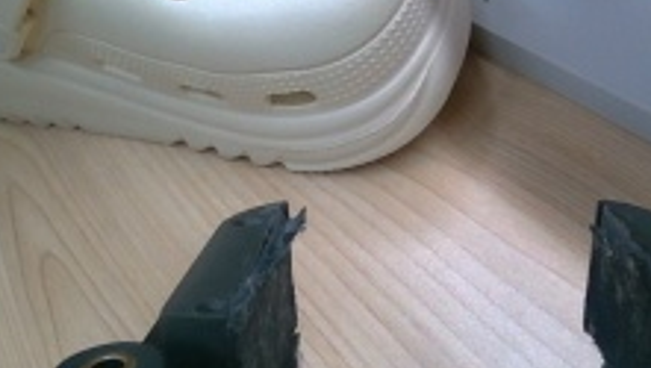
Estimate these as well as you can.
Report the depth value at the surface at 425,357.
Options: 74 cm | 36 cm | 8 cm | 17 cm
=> 17 cm
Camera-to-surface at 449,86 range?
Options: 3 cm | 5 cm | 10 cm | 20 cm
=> 20 cm
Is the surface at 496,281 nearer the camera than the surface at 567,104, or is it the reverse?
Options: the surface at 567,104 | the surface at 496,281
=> the surface at 496,281
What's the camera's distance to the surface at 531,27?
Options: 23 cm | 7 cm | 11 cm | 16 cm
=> 23 cm
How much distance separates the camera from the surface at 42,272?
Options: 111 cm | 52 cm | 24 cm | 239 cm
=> 24 cm
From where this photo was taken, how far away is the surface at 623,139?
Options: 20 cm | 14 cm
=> 20 cm
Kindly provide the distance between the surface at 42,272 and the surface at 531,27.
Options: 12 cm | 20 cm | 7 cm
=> 20 cm
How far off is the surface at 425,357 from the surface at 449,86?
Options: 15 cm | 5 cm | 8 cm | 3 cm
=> 8 cm
